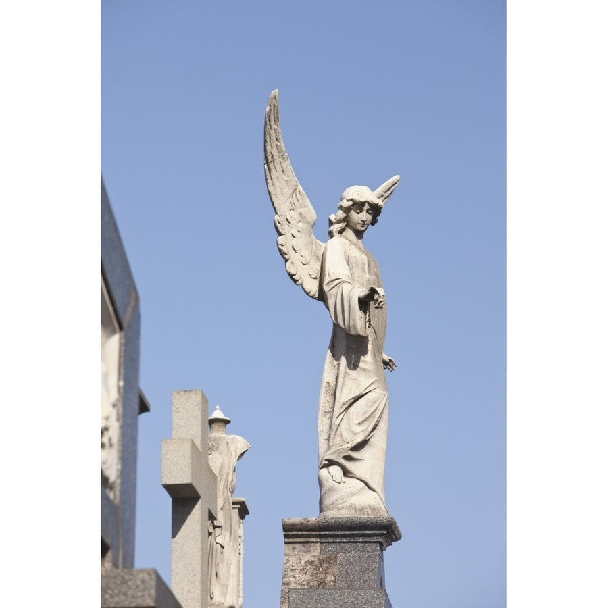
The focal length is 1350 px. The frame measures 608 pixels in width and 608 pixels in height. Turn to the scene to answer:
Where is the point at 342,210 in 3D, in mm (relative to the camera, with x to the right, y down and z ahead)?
(303, -730, 10500)

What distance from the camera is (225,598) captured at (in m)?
10.3

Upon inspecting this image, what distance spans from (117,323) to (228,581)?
7193 mm

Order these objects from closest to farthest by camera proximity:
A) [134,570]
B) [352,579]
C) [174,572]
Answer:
[134,570] < [174,572] < [352,579]

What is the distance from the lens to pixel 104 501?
11.9 feet

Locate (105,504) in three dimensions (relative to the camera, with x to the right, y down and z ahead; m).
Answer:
(-0.54, 0.54, 3.63)

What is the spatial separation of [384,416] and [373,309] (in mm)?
816

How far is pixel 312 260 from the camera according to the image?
10.5m

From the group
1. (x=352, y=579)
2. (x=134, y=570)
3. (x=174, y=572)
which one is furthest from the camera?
(x=352, y=579)

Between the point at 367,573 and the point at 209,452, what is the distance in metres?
1.95

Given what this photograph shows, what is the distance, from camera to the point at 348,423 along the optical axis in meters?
10.0

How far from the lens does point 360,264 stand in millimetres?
10305

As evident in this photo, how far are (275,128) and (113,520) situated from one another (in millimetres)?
7276

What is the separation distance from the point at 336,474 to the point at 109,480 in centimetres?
631

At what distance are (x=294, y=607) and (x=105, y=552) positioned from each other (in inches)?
218

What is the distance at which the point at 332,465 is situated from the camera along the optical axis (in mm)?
9984

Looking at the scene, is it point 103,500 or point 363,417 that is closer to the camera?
point 103,500

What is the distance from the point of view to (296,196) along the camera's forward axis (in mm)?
10797

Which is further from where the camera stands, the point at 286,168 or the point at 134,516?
the point at 286,168

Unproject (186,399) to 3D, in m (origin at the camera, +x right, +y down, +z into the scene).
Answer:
(-0.59, 0.48, 6.75)

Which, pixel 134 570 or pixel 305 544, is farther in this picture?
pixel 305 544

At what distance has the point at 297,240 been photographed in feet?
34.9

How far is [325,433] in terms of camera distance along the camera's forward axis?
1013 centimetres
